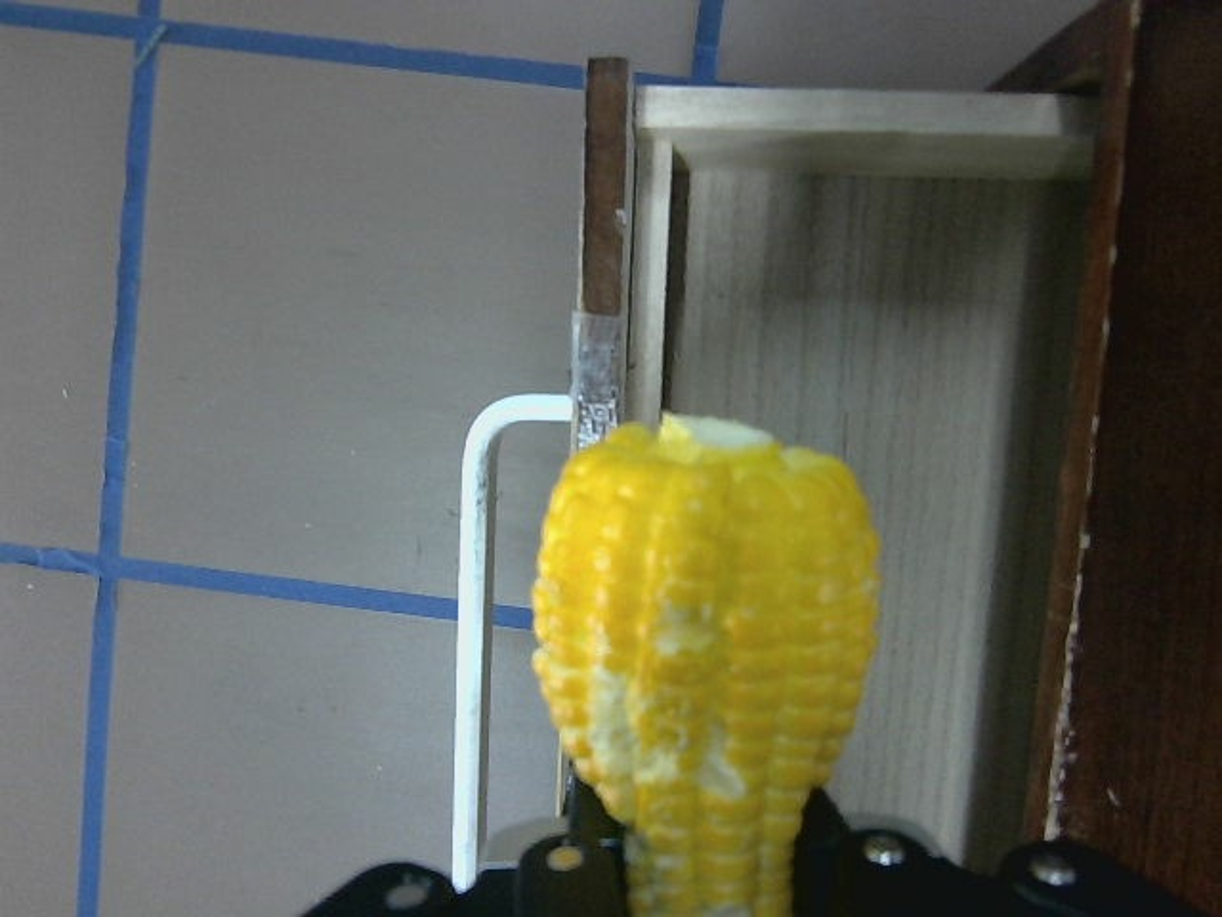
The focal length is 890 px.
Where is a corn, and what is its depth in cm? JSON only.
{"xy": [707, 597], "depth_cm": 11.0}
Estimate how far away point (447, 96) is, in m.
0.38
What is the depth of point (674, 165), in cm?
25.3
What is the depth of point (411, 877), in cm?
11.2
